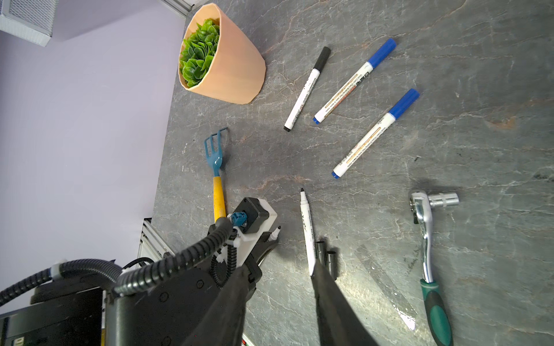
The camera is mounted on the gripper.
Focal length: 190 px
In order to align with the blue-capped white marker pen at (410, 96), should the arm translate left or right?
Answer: Confirmed: right.
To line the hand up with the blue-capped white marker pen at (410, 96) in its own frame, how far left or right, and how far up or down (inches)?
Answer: To line the gripper up with the blue-capped white marker pen at (410, 96) in its own frame, it should move 6.2 inches right and 2.1 inches up.
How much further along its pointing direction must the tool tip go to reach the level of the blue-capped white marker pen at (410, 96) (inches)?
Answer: The blue-capped white marker pen at (410, 96) is 6.9 inches ahead.
